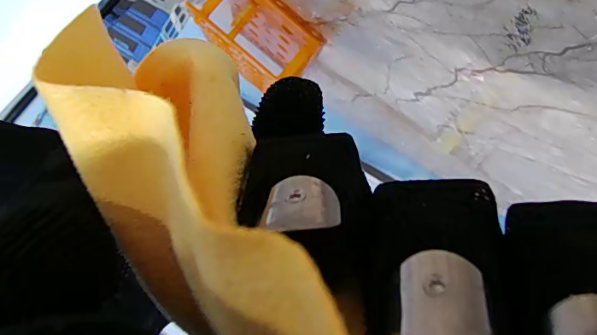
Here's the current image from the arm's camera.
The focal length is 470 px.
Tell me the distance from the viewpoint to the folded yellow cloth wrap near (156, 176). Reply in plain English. Relative to the camera, the folded yellow cloth wrap near (156, 176) sits at a depth of 7.5 cm.
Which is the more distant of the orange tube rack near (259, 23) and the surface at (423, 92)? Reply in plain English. Between the surface at (423, 92) and the orange tube rack near (259, 23), the one that lies farther from the camera is the orange tube rack near (259, 23).
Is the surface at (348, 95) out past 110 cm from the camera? No.
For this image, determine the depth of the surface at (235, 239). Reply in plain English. As far as I can tell, the surface at (235, 239) is 6.5 cm from the camera.
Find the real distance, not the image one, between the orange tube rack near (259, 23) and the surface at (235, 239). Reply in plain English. The actual distance between the orange tube rack near (259, 23) and the surface at (235, 239) is close to 38.7 cm.
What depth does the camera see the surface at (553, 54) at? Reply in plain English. The surface at (553, 54) has a depth from the camera of 16.9 cm.
